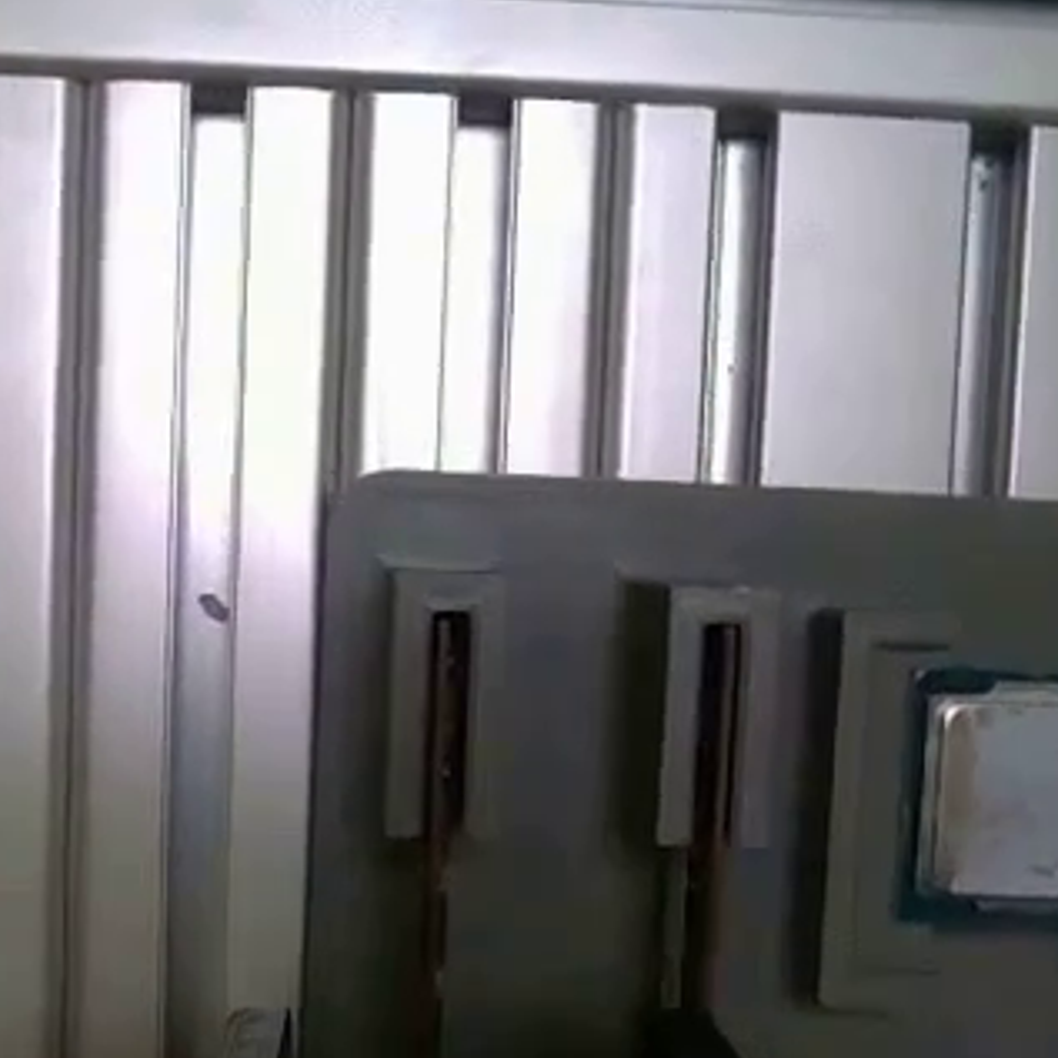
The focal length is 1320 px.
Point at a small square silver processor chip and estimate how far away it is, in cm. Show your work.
Location: (1032, 765)
Edges: (1022, 909), (1040, 683)
Span in the image = √((1040 - 1022)² + (909 - 683)²) = 227 px
True span ≈ 3.3 cm
Depth = focal length × true span / span in the image = 1320 × 3.3 / 227 = 19.2 cm
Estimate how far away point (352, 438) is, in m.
0.20
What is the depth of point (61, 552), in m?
0.20
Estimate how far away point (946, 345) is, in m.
0.20
